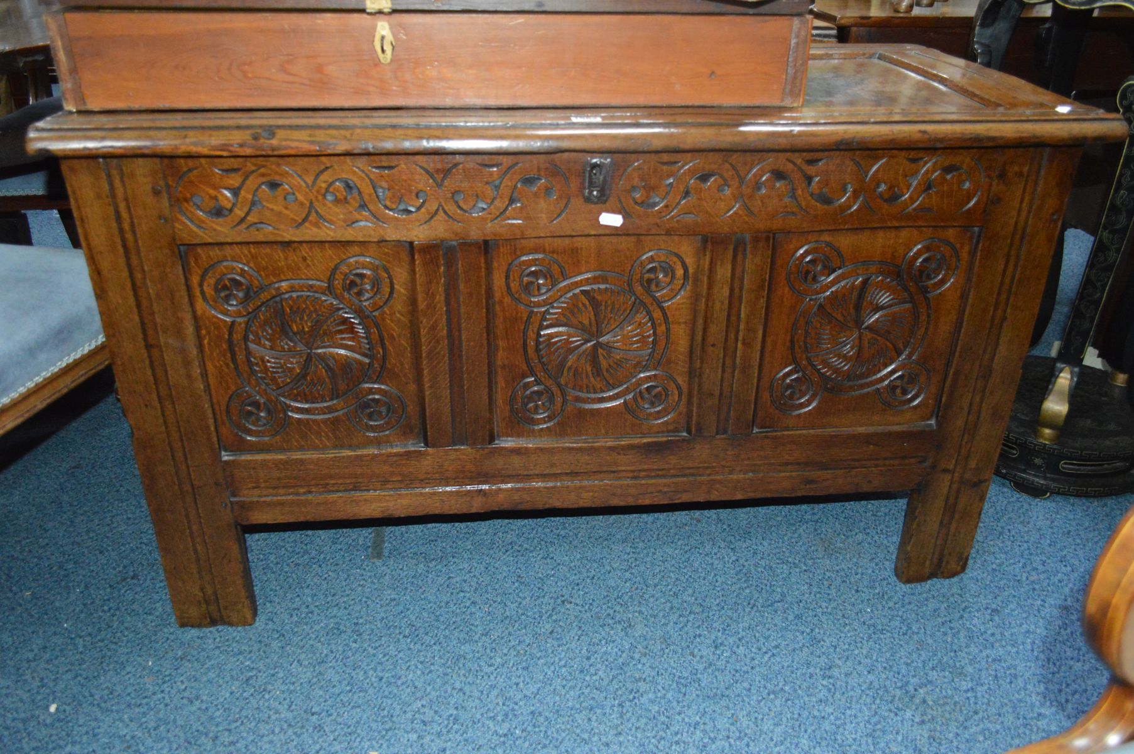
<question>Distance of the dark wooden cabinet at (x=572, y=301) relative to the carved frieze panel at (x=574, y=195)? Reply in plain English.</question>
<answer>Roughly 15cm in a straight line.</answer>
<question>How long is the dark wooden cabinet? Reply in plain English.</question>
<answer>124cm end to end.</answer>
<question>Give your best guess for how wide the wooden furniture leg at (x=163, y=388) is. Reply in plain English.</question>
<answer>Something like 11cm.</answer>
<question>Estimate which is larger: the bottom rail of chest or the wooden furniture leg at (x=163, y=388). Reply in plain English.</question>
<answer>The bottom rail of chest comes out bigger.</answer>
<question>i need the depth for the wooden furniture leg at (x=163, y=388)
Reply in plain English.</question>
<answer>168cm from the camera.</answer>
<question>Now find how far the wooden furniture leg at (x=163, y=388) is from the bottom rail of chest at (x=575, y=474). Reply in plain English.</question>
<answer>They're about 58cm apart.</answer>
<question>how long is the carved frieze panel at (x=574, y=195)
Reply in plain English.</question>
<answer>It's 103cm long.</answer>
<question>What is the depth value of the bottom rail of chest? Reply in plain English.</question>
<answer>I'd say 183cm.</answer>
